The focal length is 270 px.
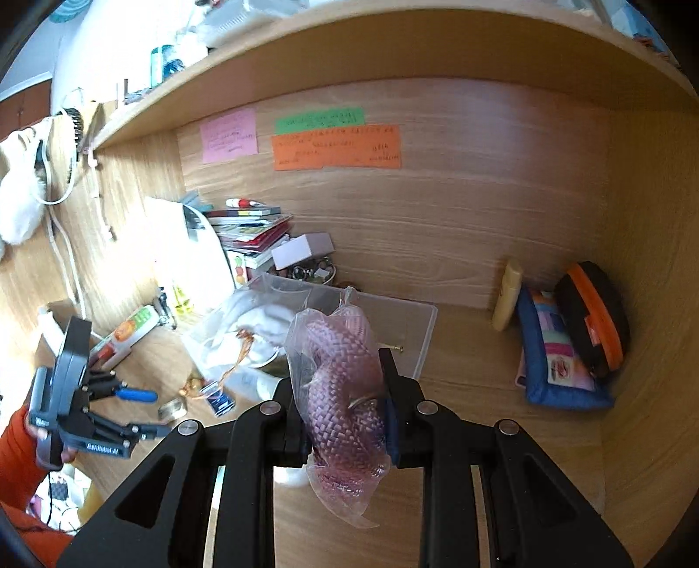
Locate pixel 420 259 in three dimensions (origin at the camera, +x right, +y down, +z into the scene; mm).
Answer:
(113, -46, 403)

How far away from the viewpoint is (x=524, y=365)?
10.49 inches

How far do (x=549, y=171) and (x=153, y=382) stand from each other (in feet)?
2.053

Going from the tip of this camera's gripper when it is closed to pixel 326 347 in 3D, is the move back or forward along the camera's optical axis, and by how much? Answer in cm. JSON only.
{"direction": "back", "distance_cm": 3.6}

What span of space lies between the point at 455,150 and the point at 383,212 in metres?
0.141

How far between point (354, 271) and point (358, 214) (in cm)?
9.9

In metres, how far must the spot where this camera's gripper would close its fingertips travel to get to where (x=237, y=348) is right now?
0.146

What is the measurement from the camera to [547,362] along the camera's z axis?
218 mm

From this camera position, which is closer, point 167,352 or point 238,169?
point 167,352

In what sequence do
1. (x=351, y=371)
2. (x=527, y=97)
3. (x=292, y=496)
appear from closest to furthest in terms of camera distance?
(x=351, y=371) → (x=292, y=496) → (x=527, y=97)

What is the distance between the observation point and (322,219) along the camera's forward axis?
16.96 inches

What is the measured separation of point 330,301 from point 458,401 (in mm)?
207

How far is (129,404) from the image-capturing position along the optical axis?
260 millimetres

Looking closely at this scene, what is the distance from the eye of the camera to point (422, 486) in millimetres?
189

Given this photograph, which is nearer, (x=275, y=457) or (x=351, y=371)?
(x=275, y=457)

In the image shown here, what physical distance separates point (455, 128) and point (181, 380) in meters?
0.502

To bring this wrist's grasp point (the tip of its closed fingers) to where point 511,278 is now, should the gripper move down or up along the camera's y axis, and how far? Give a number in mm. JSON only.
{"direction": "up", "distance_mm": 51}

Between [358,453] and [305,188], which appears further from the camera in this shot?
[305,188]

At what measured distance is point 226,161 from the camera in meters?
0.434

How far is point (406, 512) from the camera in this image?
169mm

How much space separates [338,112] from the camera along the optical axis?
32.5 cm

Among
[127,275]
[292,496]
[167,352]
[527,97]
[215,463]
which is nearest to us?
[215,463]

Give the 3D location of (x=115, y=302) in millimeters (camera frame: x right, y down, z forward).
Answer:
(-452, 25, 382)

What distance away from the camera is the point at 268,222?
0.388 metres

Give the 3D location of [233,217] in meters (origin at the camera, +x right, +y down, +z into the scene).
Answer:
(-0.190, -0.120, 0.414)

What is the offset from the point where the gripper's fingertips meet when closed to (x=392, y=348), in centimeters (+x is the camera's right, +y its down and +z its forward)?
(6.0, 4.2, 21.5)

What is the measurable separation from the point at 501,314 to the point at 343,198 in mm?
293
